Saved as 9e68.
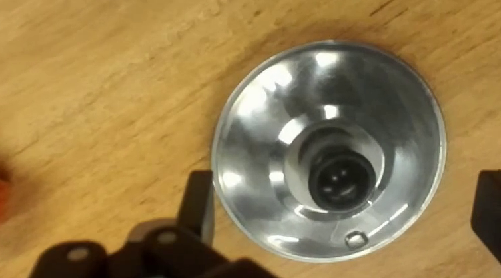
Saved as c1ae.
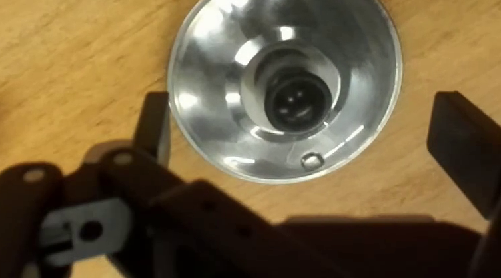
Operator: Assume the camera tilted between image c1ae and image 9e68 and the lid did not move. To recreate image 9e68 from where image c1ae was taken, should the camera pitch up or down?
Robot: up
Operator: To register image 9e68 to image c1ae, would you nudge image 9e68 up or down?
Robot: up
